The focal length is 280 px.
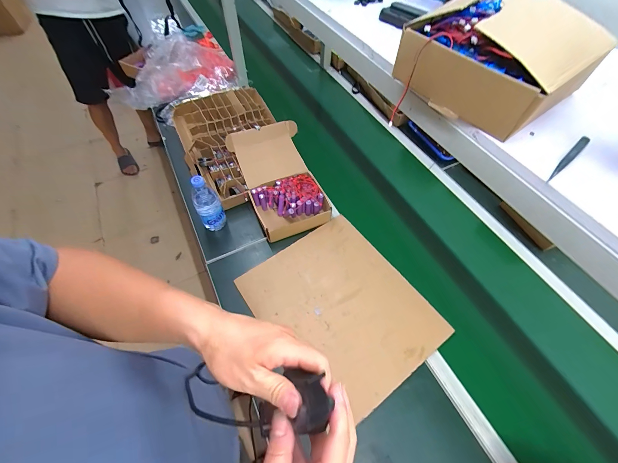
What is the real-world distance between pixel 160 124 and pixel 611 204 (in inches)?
51.21

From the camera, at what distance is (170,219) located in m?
1.924

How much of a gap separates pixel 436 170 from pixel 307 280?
68.0 centimetres

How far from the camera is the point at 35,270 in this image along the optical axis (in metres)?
0.289

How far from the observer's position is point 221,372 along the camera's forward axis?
0.853ft

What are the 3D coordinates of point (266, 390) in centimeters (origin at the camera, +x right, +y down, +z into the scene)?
(-3.9, 14.6, 25.6)

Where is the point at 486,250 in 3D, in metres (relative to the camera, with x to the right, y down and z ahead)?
(0.742, 0.081, 1.166)

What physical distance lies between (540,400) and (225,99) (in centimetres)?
158.6

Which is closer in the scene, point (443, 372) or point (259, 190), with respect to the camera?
point (443, 372)

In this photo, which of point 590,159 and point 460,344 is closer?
point 590,159

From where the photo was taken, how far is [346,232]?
2.896ft

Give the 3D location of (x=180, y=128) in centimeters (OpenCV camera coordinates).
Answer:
(-47.5, -38.1, 103.4)

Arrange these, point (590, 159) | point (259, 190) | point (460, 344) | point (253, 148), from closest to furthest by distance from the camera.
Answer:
1. point (590, 159)
2. point (259, 190)
3. point (253, 148)
4. point (460, 344)

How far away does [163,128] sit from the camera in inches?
44.27

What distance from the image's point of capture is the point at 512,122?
0.341m

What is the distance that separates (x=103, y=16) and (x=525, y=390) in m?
2.272

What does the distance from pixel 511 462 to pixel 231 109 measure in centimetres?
122.2

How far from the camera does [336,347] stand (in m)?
0.692

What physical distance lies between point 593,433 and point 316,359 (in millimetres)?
1180

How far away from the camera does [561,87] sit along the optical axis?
320 mm

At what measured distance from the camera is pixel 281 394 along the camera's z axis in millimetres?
251

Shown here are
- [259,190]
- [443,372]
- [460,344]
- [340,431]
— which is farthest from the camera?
[460,344]

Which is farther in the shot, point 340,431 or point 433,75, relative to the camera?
point 433,75
